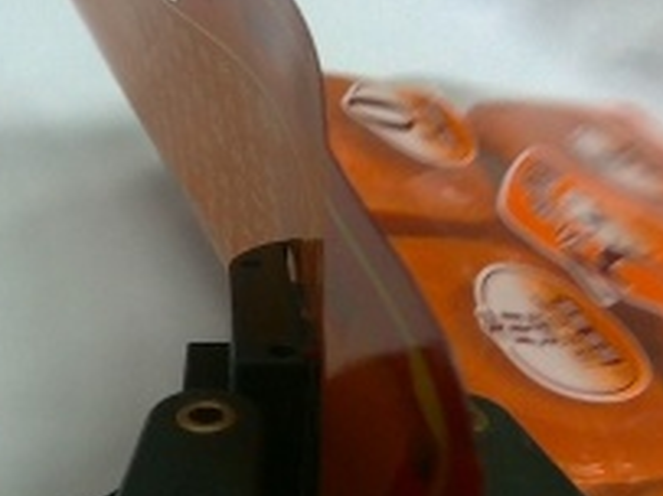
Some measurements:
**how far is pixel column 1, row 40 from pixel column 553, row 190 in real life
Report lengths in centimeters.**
20.5 centimetres

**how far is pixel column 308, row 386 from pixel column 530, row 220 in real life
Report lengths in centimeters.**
15.7 centimetres

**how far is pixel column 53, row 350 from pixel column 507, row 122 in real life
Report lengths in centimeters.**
17.1 centimetres

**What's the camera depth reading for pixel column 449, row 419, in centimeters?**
7.0 centimetres

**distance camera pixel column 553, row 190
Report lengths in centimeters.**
23.4 centimetres

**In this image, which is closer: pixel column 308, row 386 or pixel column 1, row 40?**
Pixel column 308, row 386

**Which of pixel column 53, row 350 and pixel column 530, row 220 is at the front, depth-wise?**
Pixel column 53, row 350

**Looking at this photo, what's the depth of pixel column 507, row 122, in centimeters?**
25.8 centimetres

